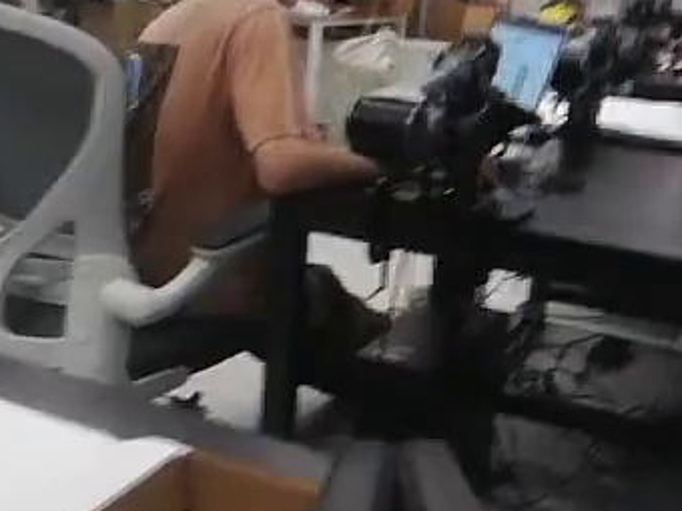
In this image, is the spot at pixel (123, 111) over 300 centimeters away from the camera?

No

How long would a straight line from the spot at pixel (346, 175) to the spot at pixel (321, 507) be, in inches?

56.5 inches

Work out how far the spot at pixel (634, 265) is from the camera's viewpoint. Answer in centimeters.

133.9 centimeters

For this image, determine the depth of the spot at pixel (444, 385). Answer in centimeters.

186.2 centimeters

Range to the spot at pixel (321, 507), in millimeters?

99 millimeters

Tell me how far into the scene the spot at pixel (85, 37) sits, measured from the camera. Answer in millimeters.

1401 millimeters

